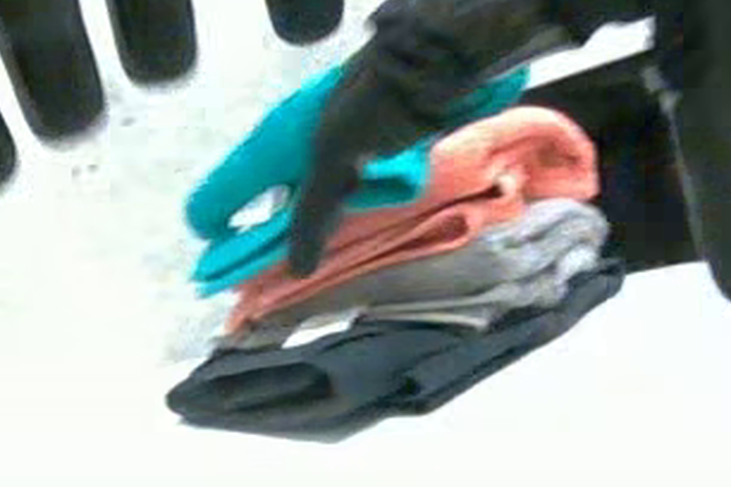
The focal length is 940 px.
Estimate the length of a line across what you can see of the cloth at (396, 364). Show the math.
Actual span ≈ 26.7 cm
Edge pixels: (180, 415), (576, 323)
Span in pixels = √((576 - 180)² + (415 - 323)²) = 407 px
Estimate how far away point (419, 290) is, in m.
0.556
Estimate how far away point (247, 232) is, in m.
0.580
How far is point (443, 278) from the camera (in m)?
0.547
